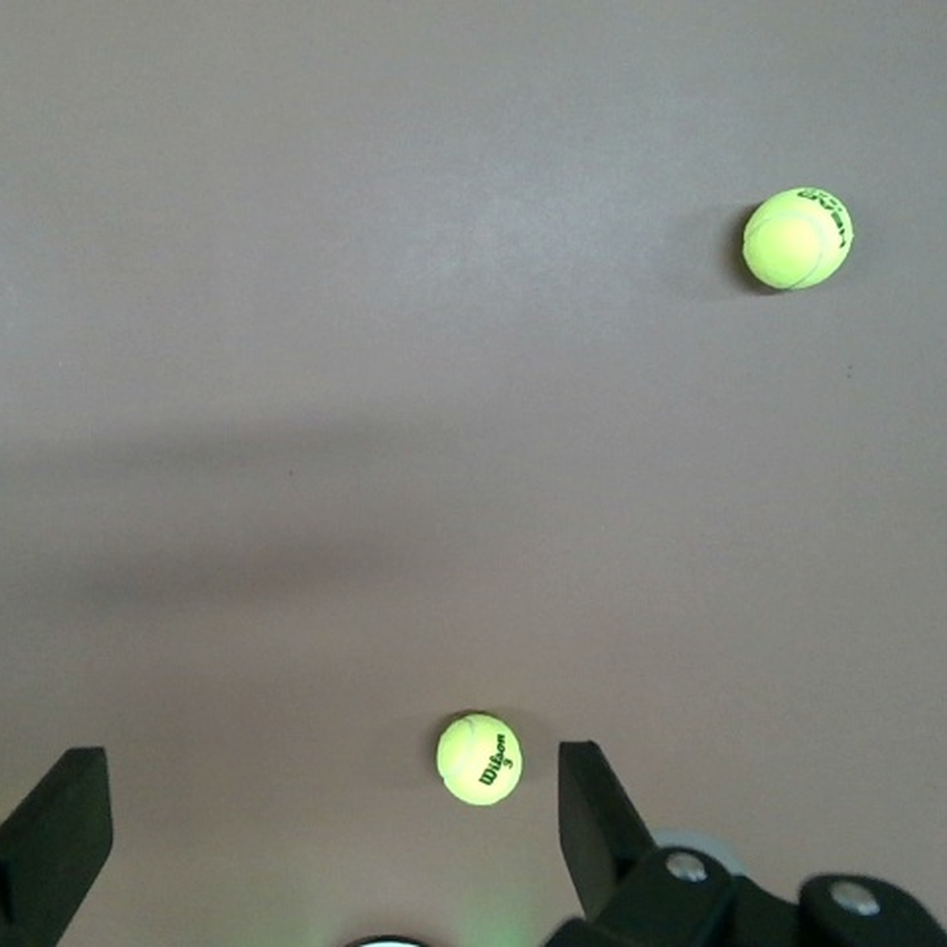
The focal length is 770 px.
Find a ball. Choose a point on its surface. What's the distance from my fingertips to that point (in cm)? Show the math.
Where the fingertips would meet: at (335, 754), depth ≈ 16.4 cm
Ball: at (800, 235), depth ≈ 50.2 cm
Ahead = object depth − fingertip depth = 50.2 − 16.4 = 33.8 cm
Right of the fingertips ≈ 28.5 cm
Down from the fingertips ≈ -21.9 cm
Straight-line distance = √(ahead² + right² + down²) = √(33.8² + 28.5² + (-21.9)²) = 49.3 cm
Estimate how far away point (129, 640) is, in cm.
64.2
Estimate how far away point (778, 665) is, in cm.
62.7
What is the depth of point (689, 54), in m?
0.531
